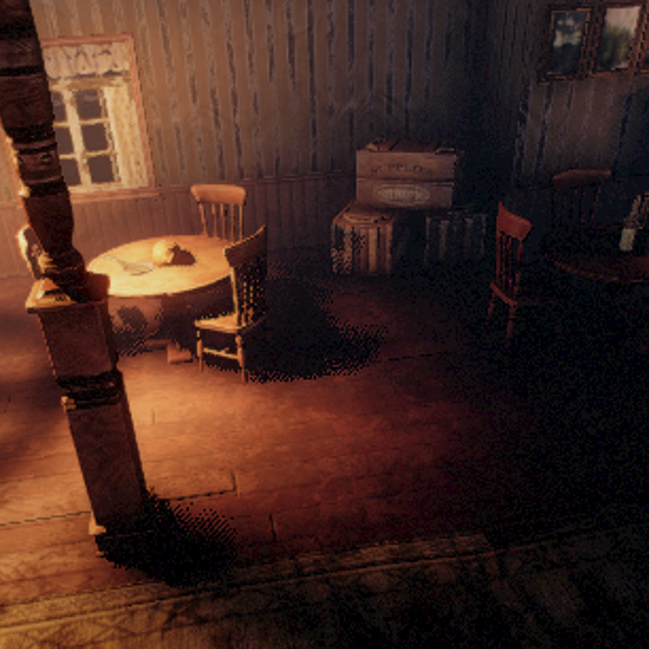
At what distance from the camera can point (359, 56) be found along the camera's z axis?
802cm

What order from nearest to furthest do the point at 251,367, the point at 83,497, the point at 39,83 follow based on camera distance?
the point at 39,83 < the point at 83,497 < the point at 251,367

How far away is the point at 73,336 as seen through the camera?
334 cm

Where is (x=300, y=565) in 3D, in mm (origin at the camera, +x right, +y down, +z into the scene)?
(-149, 1411, 3793)

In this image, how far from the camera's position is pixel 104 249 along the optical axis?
8.25 meters

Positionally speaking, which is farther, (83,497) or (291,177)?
(291,177)

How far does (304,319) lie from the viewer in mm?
6841

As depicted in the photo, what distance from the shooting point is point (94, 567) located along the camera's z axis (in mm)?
3839

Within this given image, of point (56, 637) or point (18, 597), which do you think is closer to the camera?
point (56, 637)

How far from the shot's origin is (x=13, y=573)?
3.80 meters

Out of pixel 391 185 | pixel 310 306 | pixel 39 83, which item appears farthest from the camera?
pixel 391 185

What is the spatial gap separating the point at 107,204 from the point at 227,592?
223 inches

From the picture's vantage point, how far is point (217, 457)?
480 cm

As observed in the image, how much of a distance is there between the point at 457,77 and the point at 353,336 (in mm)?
3687

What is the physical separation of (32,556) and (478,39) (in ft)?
23.3

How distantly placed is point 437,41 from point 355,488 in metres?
5.69

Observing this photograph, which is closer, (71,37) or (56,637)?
(56,637)

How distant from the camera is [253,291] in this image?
18.2 ft

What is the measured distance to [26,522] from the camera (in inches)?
166

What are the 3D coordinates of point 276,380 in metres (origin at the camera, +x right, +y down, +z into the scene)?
(-0.42, 0.51, 5.76)

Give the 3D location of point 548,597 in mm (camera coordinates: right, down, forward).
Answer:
(1198, 1481, 3552)

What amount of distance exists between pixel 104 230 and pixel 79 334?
202 inches

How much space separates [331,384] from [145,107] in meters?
4.09
